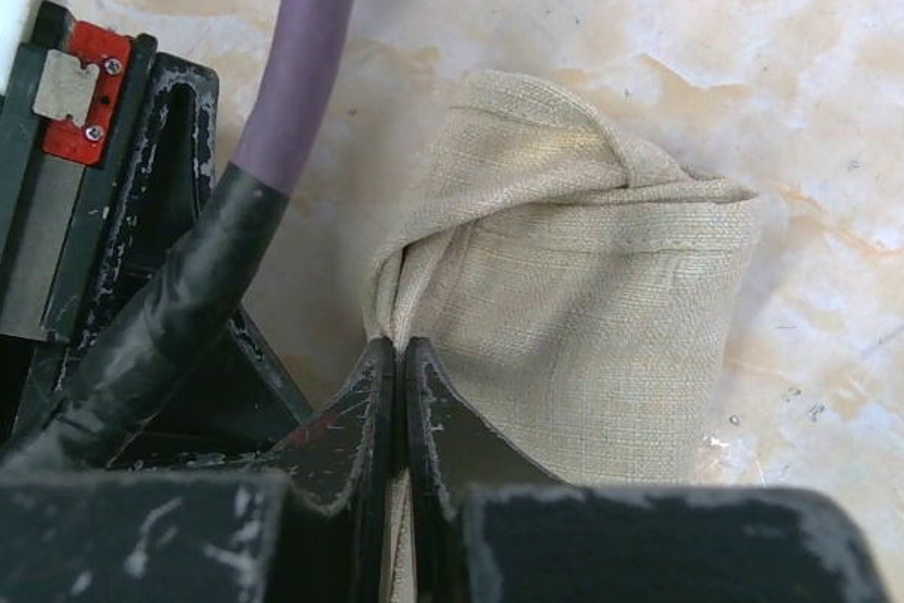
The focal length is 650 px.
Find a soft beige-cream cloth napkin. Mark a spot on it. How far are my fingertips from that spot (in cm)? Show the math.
Where the fingertips would meet: at (403, 353), depth: about 14.9 cm
Soft beige-cream cloth napkin: at (563, 260), depth: about 16.4 cm
Ahead = object depth - fingertip depth = 16.4 - 14.9 = 1.5 cm
Right of the fingertips: about 4.0 cm
Down from the fingertips: about -2.1 cm
Straight-line distance = sqrt(ahead^2 + right^2 + down^2) = sqrt(1.5^2 + 4.0^2 + (-2.1)^2) = 4.8 cm
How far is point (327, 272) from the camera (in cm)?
18.1
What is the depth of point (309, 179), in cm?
18.2
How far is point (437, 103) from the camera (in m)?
0.176
